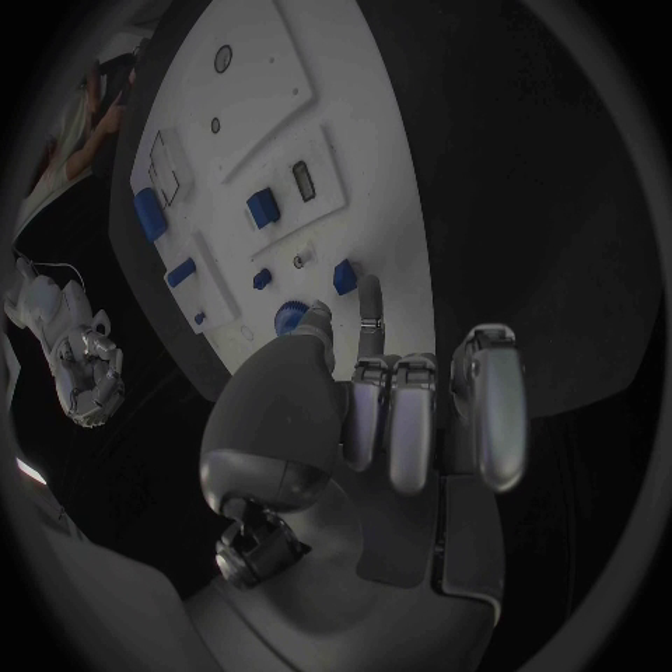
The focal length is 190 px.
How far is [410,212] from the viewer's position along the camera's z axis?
4.67 inches

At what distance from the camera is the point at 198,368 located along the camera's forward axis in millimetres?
424

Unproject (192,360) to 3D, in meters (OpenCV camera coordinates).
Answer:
(-0.385, 0.051, 0.412)

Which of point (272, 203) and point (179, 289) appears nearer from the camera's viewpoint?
point (272, 203)

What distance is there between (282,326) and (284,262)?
0.182 ft

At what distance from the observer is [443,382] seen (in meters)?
0.19

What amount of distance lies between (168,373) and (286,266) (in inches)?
45.86

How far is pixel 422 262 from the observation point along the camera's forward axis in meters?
0.14

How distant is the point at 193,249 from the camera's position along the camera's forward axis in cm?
18.2

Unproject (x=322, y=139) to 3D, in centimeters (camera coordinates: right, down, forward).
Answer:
(-1.1, -10.5, 10.1)

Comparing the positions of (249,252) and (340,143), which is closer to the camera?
(340,143)

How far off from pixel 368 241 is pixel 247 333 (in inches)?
7.76

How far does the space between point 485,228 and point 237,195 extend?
8.06 inches

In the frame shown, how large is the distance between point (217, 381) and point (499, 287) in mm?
533

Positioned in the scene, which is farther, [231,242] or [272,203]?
[231,242]

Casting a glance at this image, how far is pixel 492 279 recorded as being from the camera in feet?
0.41

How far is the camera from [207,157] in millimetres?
129

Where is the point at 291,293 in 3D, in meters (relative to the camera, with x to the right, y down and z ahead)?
(-0.048, -0.035, 0.189)

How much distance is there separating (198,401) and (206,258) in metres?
1.08

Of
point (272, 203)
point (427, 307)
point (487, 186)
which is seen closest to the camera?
point (487, 186)

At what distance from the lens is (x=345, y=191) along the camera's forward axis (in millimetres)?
122

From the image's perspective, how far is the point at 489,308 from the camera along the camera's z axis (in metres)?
0.14

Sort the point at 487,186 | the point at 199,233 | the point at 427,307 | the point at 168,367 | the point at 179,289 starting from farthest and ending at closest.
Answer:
the point at 168,367, the point at 179,289, the point at 199,233, the point at 427,307, the point at 487,186
